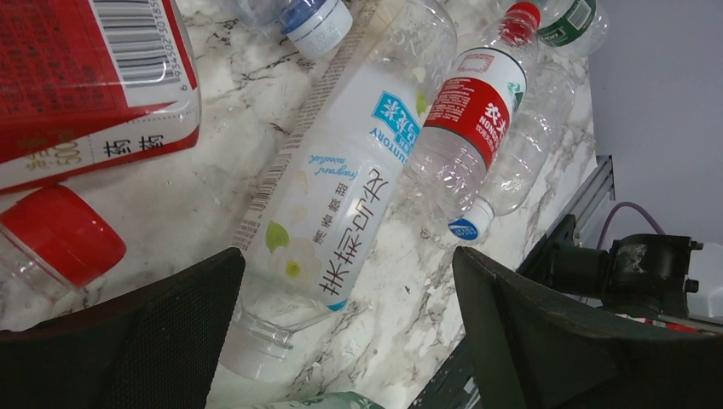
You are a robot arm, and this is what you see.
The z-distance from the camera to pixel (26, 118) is 8.6 centimeters.
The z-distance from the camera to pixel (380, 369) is 27.6 centimeters.
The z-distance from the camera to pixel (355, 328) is 25.6 centimeters.
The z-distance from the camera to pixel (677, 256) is 38.8 centimeters.
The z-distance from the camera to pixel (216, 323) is 12.3 centimeters.
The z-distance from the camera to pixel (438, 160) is 22.5 centimeters.
